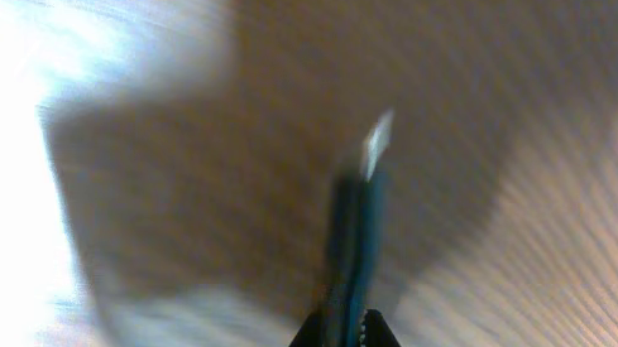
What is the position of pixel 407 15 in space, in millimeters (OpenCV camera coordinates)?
(17, -27, 70)

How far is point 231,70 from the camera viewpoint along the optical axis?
0.222ft

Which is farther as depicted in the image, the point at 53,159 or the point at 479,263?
the point at 479,263

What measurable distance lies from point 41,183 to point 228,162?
0.029m

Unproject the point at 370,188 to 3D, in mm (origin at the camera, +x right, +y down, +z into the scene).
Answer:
(13, 3, 82)

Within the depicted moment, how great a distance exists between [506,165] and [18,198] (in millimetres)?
93

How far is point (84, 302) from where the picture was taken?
0.260 ft

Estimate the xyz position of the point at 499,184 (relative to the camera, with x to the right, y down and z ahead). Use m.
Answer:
(0.043, 0.003, 0.090)

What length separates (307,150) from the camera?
0.250 feet

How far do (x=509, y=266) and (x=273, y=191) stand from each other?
6.7cm

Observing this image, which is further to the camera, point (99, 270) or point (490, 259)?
point (490, 259)

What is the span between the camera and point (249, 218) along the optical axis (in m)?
0.079

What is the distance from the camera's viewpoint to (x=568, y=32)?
0.078 metres

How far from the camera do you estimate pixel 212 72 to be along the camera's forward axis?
67 millimetres

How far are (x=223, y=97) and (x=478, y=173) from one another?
5.6cm

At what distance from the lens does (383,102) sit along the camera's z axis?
76 mm

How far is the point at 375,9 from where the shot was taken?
0.069m

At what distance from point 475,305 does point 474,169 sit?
4.2 cm

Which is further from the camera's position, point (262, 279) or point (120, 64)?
point (262, 279)

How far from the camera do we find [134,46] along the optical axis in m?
0.064

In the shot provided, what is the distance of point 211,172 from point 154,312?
0.107 feet
